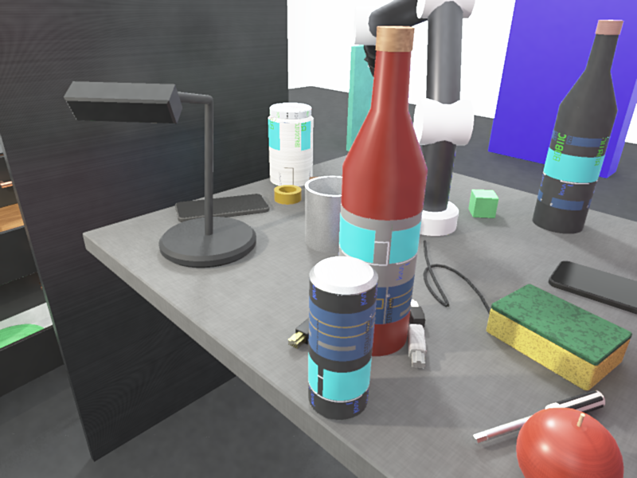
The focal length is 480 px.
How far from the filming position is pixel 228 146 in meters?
1.212

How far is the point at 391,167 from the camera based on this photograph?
1.295ft

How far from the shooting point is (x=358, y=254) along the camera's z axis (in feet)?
1.424

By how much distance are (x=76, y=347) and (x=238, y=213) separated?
604mm

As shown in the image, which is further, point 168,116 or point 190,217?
point 190,217

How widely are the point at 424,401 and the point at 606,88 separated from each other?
1.703 feet

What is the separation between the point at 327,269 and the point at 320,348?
0.063 metres

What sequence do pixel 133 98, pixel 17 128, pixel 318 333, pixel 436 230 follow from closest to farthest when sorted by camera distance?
pixel 318 333
pixel 133 98
pixel 436 230
pixel 17 128

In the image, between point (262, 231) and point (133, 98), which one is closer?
point (133, 98)

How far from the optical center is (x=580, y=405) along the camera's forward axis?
40.6 cm

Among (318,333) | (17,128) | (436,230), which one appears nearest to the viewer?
(318,333)

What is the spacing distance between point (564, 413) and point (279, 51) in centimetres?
111.3

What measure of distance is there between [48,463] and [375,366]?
1167 mm

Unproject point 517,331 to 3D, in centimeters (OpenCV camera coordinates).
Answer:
(20.2, 9.3, 48.1)

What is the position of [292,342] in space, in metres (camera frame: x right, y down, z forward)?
(-0.026, 0.105, 0.481)

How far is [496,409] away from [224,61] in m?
0.983

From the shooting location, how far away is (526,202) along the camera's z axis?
33.64 inches

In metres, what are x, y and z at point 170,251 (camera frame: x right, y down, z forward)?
(-0.197, 0.016, 0.634)

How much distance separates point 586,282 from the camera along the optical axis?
59.7 cm

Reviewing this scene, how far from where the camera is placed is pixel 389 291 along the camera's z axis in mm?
445

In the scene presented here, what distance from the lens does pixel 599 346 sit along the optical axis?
0.440m

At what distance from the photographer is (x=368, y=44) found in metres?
0.869
